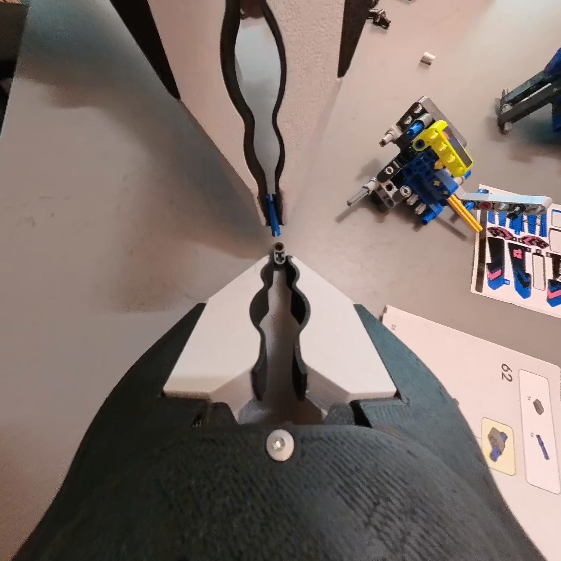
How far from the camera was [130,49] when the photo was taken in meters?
0.203

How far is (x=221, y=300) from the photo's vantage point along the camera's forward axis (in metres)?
0.096

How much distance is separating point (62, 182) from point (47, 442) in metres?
0.164

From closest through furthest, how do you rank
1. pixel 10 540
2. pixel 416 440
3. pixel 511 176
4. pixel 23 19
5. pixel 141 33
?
pixel 416 440, pixel 141 33, pixel 10 540, pixel 511 176, pixel 23 19

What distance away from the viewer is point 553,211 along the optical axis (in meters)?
0.169

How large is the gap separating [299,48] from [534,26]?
1.037 feet

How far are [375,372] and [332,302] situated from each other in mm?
33

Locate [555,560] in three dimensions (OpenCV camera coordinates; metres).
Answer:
(0.123, 0.126, 0.107)

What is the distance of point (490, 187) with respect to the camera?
17.4cm

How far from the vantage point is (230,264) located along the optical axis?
0.508 feet

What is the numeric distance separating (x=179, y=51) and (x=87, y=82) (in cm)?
18.7

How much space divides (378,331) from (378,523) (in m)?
0.051

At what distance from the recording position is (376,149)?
18.1 cm

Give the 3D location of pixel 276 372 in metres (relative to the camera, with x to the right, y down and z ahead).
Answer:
(-0.002, 0.053, 0.137)

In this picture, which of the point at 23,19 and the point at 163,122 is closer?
the point at 163,122

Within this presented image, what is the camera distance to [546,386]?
0.445ft

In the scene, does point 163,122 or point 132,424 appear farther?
point 163,122

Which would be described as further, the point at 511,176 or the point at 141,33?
the point at 511,176

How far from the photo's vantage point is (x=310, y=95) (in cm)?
8.5

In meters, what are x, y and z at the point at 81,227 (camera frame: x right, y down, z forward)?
(-0.133, -0.035, 0.159)

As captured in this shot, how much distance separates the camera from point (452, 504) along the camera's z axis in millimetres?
42

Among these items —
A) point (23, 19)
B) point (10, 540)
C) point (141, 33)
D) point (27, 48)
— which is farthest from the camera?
point (23, 19)

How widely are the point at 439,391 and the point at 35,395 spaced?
19.4cm
